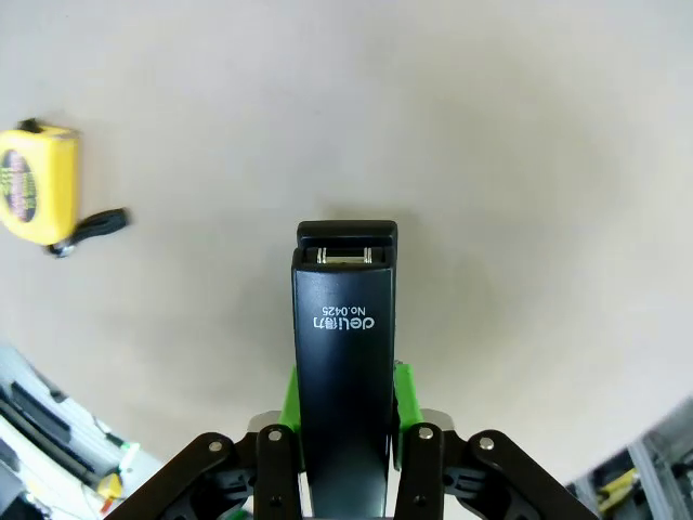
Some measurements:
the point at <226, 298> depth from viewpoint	0.180 m.
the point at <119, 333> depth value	0.205 m.
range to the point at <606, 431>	0.196 m.
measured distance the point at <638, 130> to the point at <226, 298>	0.194 m.
